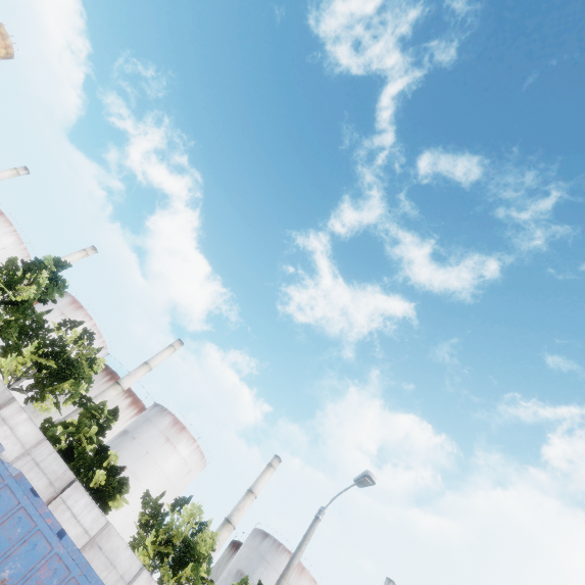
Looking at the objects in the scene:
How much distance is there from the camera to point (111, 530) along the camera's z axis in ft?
57.5

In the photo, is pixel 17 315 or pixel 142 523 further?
pixel 17 315

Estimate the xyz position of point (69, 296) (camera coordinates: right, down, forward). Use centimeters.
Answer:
(-3616, 55, 5148)

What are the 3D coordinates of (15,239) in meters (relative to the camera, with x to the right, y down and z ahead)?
(-47.10, -9.11, 53.23)

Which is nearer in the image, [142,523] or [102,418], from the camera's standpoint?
[142,523]

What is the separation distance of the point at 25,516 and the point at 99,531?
23.7 ft

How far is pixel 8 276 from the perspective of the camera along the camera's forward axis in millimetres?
22653

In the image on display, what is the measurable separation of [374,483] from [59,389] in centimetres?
2294

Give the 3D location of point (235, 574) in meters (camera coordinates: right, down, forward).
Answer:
(-8.01, 38.29, 45.92)

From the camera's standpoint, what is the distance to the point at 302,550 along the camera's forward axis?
12249 mm

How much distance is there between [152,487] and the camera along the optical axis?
4377 centimetres

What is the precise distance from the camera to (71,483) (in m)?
17.7

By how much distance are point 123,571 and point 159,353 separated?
37893mm

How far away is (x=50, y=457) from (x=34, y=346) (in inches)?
289

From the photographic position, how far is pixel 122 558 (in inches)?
676

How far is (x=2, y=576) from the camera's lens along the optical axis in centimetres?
1061

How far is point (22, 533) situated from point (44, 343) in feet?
41.9

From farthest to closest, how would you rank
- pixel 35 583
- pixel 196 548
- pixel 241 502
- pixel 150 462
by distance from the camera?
1. pixel 241 502
2. pixel 150 462
3. pixel 196 548
4. pixel 35 583

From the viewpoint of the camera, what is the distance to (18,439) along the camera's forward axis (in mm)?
17637

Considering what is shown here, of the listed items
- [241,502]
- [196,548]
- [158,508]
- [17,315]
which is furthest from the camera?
[241,502]

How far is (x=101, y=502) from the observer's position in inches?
825

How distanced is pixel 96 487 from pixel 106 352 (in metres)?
39.3
